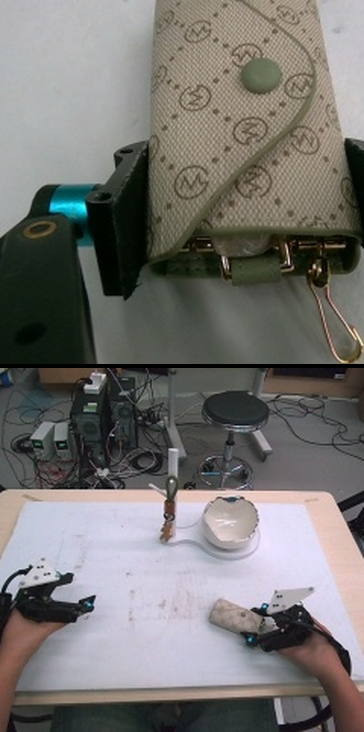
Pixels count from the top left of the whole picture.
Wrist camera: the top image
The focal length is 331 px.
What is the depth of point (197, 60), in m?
0.091
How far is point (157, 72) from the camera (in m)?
0.093
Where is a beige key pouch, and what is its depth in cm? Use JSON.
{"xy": [243, 143], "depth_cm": 8.2}
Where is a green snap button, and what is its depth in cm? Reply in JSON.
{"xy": [261, 75], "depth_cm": 8.5}
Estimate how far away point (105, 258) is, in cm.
7.0
